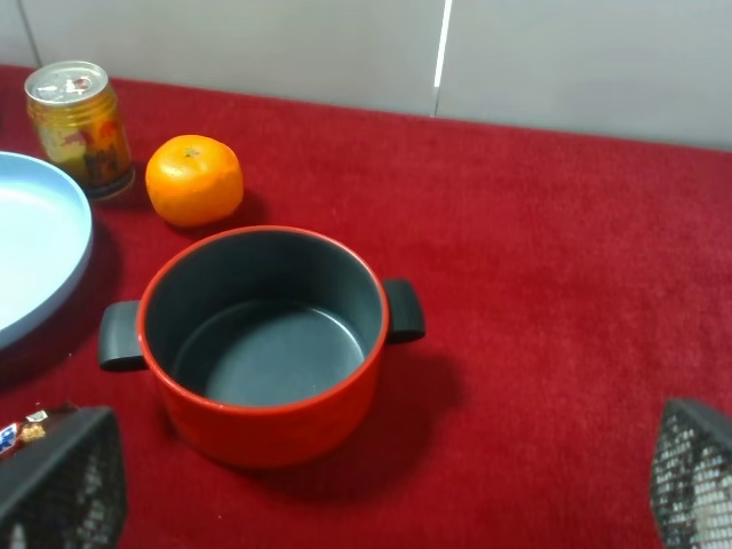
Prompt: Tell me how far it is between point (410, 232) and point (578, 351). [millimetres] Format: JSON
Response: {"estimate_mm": 161}

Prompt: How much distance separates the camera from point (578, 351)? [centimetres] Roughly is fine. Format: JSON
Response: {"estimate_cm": 49}

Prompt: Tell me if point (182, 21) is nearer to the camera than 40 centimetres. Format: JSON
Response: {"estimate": false}

